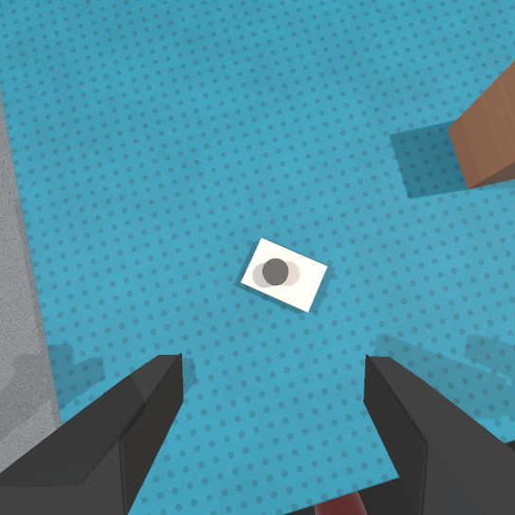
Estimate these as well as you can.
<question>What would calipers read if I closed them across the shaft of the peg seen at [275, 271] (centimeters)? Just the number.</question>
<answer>2.1</answer>
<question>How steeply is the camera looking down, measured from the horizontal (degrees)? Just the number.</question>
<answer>81</answer>
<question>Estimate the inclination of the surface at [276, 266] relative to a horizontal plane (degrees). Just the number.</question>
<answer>0</answer>
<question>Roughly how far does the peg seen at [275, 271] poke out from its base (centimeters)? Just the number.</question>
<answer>1.4</answer>
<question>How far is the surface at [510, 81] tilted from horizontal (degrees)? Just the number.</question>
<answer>90</answer>
